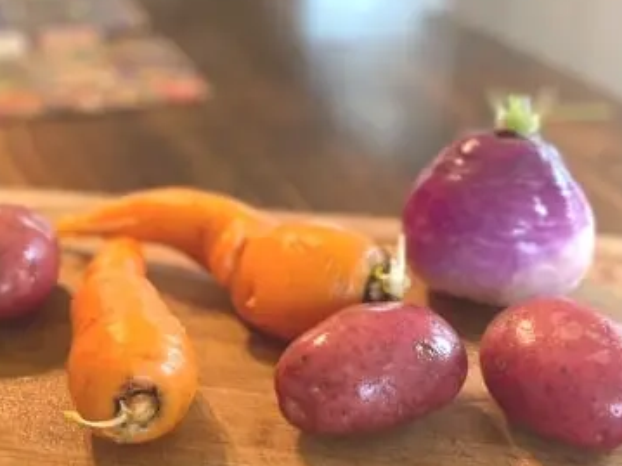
**Checking: how far is the small red potato seen at [574, 375] from my camera right now (centimeters)?**
52.6 cm

**What depth does the camera see the red potato seen at [369, 369] at (centimeters)?**
52.8 cm

**For this image, determine the depth of the orange carrot seen at [255, 253]. Give it in centimeters.**
59.8 cm

**Say whether the point at [414, 440] is located less than 40 cm from the camera that shot this. Reply YES or NO.**
NO

**Please tell me the depth of the point at [222, 369] as seen from the camera. Give it in centimeters.**
59.0 cm

**Estimate the camera's range to the point at [466, 213]. Give it in centimeters.**
59.5 cm

